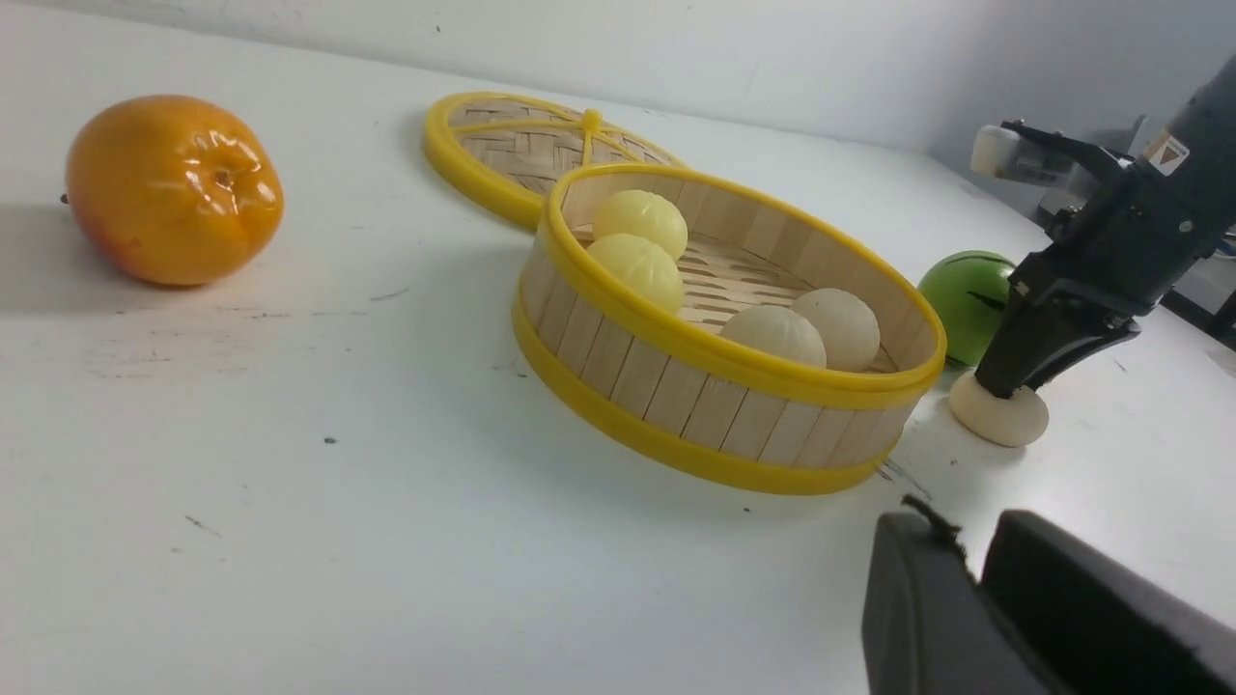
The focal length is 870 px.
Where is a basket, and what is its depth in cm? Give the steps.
Location: (766, 423)
Edge pixels: (531, 251), (910, 412)
Size in the image = √((910 - 531)² + (412 - 251)²) = 412 px
True size ≈ 19.7 cm
Depth = focal length × true size / size in the image = 870 × 19.7 / 412 = 41.6 cm
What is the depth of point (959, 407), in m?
0.52
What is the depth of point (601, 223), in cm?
47.9
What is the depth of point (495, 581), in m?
0.30
